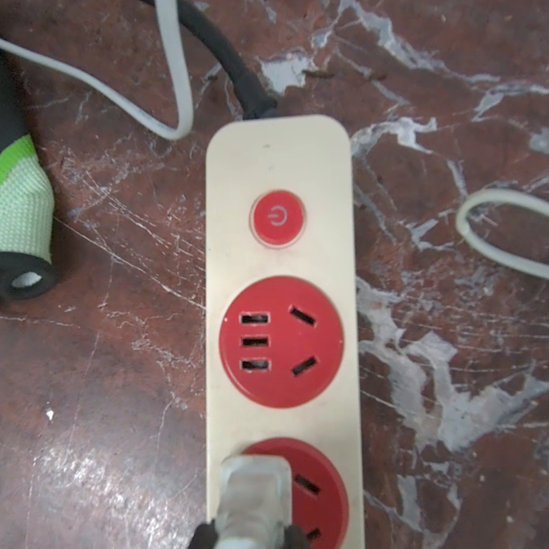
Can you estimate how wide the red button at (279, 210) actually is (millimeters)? 16 mm wide.
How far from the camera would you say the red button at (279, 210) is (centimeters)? Close to 11.8 cm.
